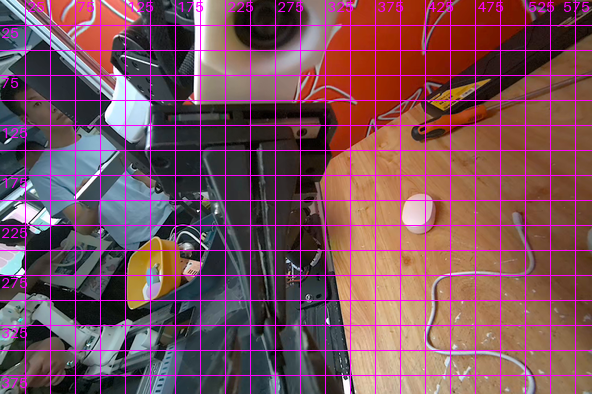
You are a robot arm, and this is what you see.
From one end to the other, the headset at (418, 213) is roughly sixty-one millimetres.
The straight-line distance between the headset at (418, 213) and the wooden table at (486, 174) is one hundred eleven millimetres.
